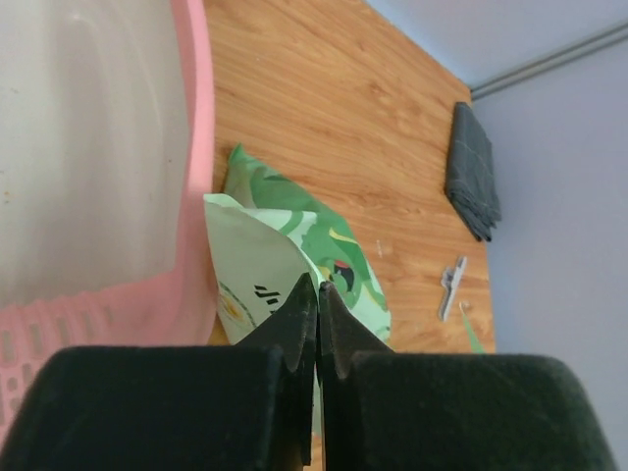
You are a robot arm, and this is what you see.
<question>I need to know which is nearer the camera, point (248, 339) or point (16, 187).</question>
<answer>Point (248, 339).</answer>
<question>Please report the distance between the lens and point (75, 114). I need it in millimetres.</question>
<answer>304 millimeters.</answer>
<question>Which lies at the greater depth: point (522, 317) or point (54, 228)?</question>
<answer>Point (522, 317).</answer>
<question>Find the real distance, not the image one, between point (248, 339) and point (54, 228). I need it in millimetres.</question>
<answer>271 millimeters.</answer>
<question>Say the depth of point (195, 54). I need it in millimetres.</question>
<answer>227 millimeters.</answer>
